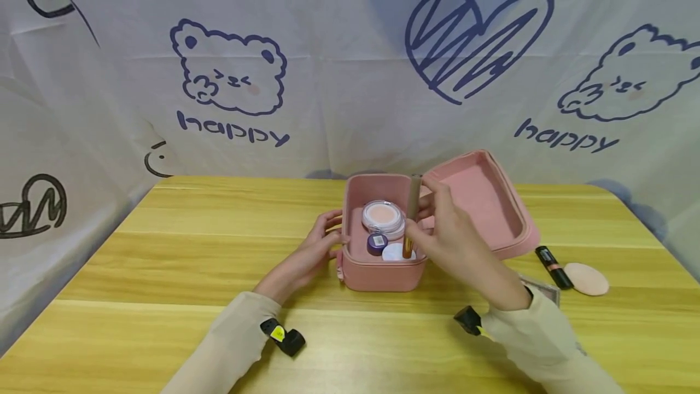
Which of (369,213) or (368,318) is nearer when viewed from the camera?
(368,318)

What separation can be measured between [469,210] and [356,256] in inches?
7.84

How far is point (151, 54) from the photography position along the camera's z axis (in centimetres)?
41.4

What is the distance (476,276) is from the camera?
0.269 metres

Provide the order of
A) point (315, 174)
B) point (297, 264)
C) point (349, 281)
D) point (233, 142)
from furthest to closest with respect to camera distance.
point (315, 174) → point (233, 142) → point (349, 281) → point (297, 264)

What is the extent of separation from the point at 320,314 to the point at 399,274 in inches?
5.25

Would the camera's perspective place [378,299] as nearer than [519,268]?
Yes

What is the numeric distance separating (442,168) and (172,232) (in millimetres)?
510

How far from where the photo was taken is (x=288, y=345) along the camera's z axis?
0.346m

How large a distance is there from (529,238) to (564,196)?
0.376 m

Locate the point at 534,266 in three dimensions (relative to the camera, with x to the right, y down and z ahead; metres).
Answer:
(0.311, 0.130, 0.468)

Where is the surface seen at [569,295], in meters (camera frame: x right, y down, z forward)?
(0.331, 0.165, 0.418)

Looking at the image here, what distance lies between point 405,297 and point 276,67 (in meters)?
0.437

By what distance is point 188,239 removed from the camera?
0.505 metres

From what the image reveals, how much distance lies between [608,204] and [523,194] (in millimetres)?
147

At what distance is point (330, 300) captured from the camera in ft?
1.373

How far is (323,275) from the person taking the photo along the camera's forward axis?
0.452 meters

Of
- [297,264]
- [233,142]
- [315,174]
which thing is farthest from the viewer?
[315,174]

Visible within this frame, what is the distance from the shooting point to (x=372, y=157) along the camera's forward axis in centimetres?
57.0

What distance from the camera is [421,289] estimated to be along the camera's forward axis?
16.58 inches

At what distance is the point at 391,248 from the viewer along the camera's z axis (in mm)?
453

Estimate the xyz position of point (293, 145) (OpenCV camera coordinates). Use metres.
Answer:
(-0.118, -0.116, 0.557)

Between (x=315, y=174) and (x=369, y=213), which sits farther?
(x=315, y=174)
